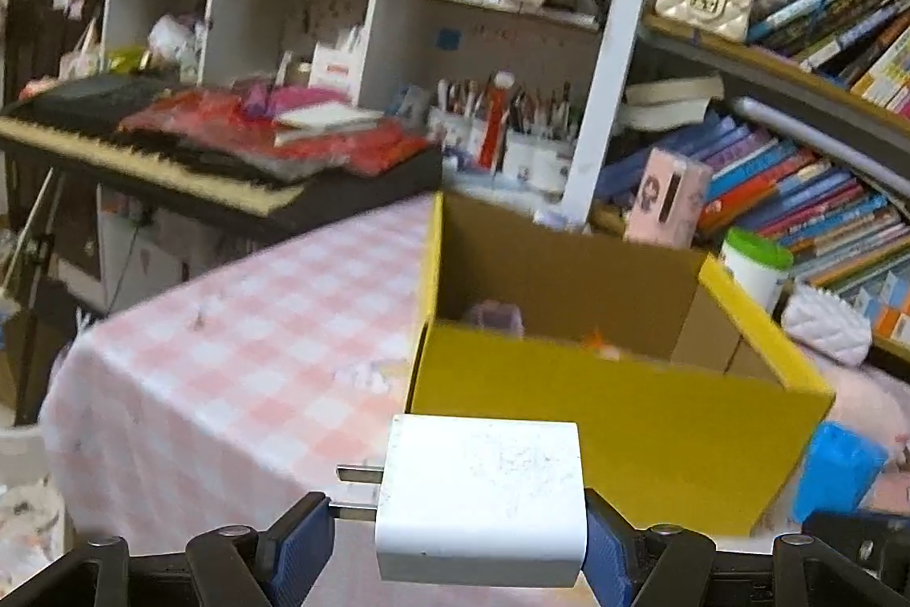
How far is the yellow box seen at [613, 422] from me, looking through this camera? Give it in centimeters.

Somewhere near 30.1 cm.

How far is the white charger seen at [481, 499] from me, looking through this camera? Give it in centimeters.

Somewhere near 13.4 cm.

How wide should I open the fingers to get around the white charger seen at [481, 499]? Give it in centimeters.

My estimate is 4.8 cm.

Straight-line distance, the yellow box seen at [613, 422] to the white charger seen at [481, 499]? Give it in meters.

Looks like 0.183 m.

